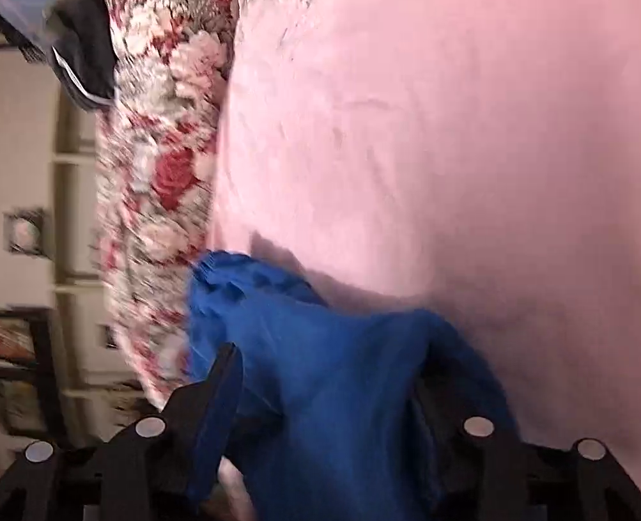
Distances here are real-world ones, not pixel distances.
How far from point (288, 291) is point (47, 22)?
596 mm

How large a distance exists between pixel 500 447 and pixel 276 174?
0.251 metres

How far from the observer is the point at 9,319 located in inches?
76.43

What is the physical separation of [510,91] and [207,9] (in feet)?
1.467

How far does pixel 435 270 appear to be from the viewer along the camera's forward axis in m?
0.142

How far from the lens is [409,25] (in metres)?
0.142

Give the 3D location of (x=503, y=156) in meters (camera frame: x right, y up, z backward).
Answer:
(0.057, 0.032, -0.110)

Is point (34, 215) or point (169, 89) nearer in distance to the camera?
point (169, 89)

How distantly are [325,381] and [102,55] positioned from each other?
601 millimetres

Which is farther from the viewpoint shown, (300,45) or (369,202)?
(300,45)

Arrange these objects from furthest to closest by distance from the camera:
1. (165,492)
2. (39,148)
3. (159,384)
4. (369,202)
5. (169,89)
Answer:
1. (39,148)
2. (159,384)
3. (169,89)
4. (369,202)
5. (165,492)

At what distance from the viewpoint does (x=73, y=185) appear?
2.023 m

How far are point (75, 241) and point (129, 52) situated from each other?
2.098 m

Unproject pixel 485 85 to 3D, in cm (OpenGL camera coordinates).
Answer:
(5.4, 5.7, -11.2)

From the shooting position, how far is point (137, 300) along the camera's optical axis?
52.8cm

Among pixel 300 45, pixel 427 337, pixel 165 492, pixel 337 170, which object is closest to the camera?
pixel 165 492

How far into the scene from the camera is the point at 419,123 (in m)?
0.145

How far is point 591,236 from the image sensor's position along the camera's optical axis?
8.4 centimetres

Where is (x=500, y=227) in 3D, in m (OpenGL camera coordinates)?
(0.056, 0.010, -0.113)

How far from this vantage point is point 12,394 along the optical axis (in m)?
1.966

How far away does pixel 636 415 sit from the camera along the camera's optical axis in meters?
0.069

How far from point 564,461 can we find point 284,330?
0.140 m

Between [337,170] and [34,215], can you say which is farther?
[34,215]
